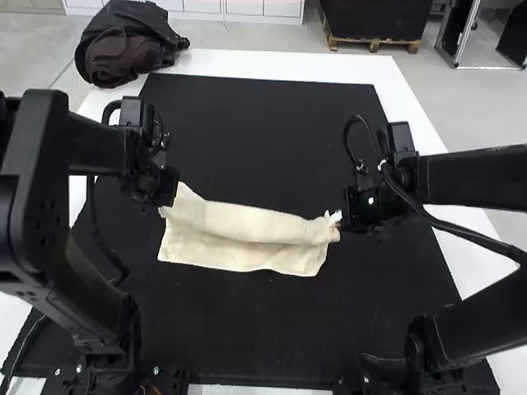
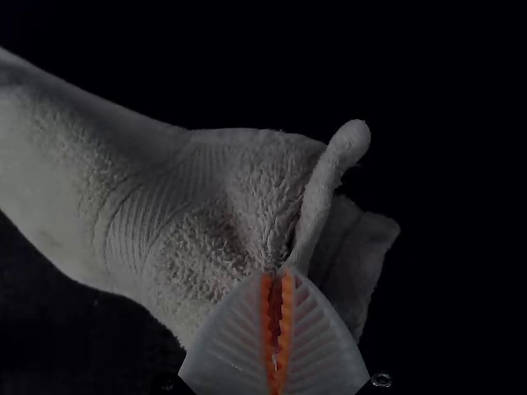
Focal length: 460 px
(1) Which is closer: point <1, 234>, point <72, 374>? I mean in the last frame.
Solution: Point <72, 374>.
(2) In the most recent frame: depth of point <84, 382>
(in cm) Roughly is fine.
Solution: ~25 centimetres.
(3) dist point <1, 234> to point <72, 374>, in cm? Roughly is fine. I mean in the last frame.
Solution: ~13 centimetres.
